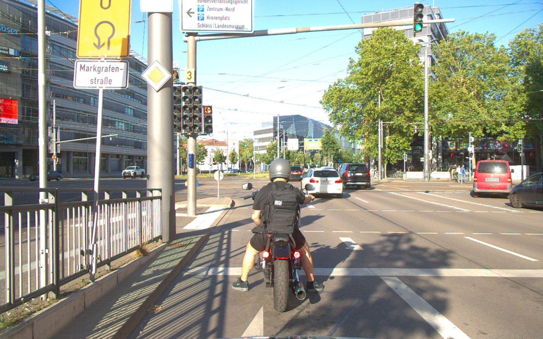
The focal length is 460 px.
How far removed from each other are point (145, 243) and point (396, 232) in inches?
249

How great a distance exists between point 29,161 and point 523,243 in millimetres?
76368

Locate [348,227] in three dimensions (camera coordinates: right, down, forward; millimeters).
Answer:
(1861, 1497, 11801)

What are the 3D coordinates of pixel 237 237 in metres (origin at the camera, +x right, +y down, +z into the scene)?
(-0.82, 1.47, 9.90)

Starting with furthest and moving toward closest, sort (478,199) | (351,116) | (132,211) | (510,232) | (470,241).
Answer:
(351,116) > (478,199) > (510,232) > (470,241) > (132,211)

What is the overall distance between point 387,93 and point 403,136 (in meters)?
14.5

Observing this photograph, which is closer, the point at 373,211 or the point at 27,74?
the point at 373,211

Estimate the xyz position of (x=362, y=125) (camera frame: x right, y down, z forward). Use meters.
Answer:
(12.86, -5.87, 68.00)

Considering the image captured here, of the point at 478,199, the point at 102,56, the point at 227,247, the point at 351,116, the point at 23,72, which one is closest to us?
the point at 102,56

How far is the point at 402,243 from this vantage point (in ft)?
30.8

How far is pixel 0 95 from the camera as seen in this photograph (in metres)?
64.0

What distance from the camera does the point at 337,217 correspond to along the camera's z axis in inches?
552

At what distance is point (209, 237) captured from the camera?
9.86 m

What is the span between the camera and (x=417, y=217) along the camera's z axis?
47.8 ft

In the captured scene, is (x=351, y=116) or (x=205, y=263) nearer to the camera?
(x=205, y=263)

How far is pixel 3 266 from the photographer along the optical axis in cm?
327

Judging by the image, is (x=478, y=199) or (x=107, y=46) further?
(x=478, y=199)

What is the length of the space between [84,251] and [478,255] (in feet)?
22.0

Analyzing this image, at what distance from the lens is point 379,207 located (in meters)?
18.1

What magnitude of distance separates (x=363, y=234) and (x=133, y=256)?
5.72 meters

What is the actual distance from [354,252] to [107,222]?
667 cm

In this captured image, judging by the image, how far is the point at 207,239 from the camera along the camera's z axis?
31.0 ft

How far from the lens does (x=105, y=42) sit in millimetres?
5256
